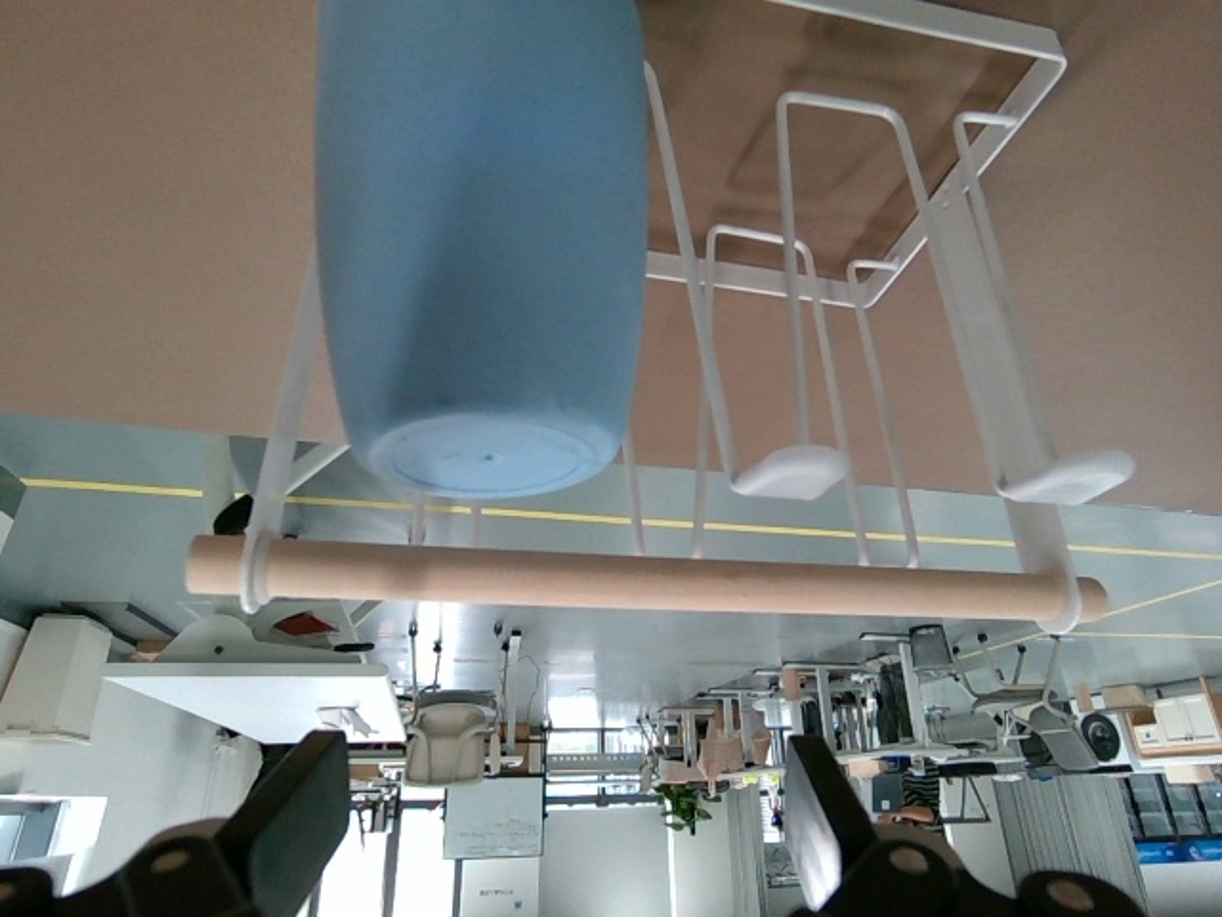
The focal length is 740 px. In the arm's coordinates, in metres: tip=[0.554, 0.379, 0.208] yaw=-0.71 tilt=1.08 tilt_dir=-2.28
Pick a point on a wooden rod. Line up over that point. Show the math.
Wooden rod: pixel (650, 579)
Where the gripper would land: (571, 554)
Offset right in the image ≈ 0.019 m
Offset up in the image ≈ -0.018 m
Image right, in the arm's axes = (cos(yaw), sin(yaw)) = (cos(-0.71), sin(-0.71)) = (0.758, -0.652)
Image up, in the arm's axes = (-sin(yaw), cos(yaw)) = (0.652, 0.758)
Move = offset right × image right + offset up × image up = 0.019 × (0.758, -0.652) + (-0.018) × (0.652, 0.758) = (0.003, -0.026) m
New position = tip + move = (0.554, 0.379) + (0.003, -0.026) = (0.557, 0.353) m
Distance to move = √(0.003² + (-0.026)²) = 0.026 m
Already lined up (within 0.02 m)? 0.026 ≥ 0.02, so no
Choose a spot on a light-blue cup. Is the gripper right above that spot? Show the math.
Light-blue cup: pixel (480, 230)
Where the gripper would land: (571, 554)
Offset right in the image ≈ -0.013 m
Offset up in the image ≈ 0.065 m
Image right, in the arm's axes = (cos(yaw), sin(yaw)) = (cos(-0.71), sin(-0.71)) = (0.758, -0.652)
Image up, in the arm's axes = (-sin(yaw), cos(yaw)) = (0.652, 0.758)
Move = offset right × image right + offset up × image up = -0.013 × (0.758, -0.652) + 0.065 × (0.652, 0.758) = (0.033, 0.058) m
New position = tip + move = (0.554, 0.379) + (0.033, 0.058) = (0.587, 0.437) m
Distance to move = √(0.033² + 0.058²) = 0.067 m
Lined up (within 0.02 m)? 0.067 ≥ 0.02, so no
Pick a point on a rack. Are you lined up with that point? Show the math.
Rack: pixel (955, 230)
Where the gripper would land: (571, 554)
Offset right in the image ≈ 0.144 m
Offset up in the image ≈ -0.051 m (measured in the arm's xy plane; from this camera angle, the point appears above the landing spot)
Image right, in the arm's axes = (cos(yaw), sin(yaw)) = (cos(-0.71), sin(-0.71)) = (0.758, -0.652)
Image up, in the arm's axes = (-sin(yaw), cos(yaw)) = (0.652, 0.758)
Move = offset right × image right + offset up × image up = 0.144 × (0.758, -0.652) + (-0.051) × (0.652, 0.758) = (0.076, -0.133) m
New position = tip + move = (0.554, 0.379) + (0.076, -0.133) = (0.630, 0.246) m
Distance to move = √(0.076² + (-0.133)²) = 0.153 m
Lined up (within 0.02 m)? 0.153 ≥ 0.02, so no
